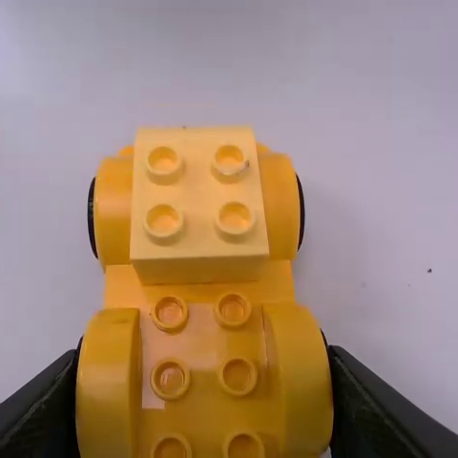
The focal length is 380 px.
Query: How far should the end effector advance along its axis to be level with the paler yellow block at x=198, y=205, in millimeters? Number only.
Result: 13
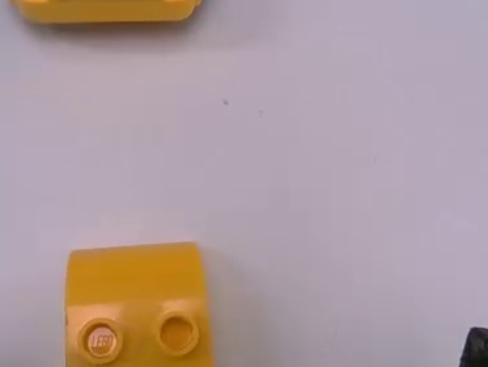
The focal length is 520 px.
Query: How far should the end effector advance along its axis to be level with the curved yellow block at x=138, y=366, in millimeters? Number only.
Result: 7
